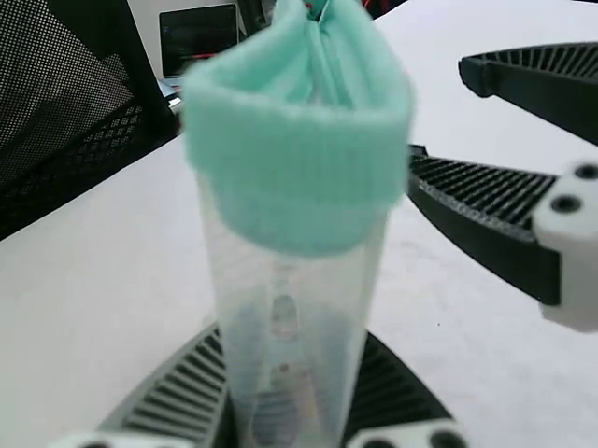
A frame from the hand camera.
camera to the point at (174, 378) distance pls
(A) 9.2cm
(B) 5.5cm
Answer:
(A)
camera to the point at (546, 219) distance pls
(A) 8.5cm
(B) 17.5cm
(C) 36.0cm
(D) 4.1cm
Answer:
(A)
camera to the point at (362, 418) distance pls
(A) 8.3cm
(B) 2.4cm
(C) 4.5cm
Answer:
(A)
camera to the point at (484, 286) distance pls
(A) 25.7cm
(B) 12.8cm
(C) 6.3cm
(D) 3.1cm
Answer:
(A)
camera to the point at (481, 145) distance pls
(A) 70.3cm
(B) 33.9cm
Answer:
(B)
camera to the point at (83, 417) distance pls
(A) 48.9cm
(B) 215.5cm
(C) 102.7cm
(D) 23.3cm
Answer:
(D)
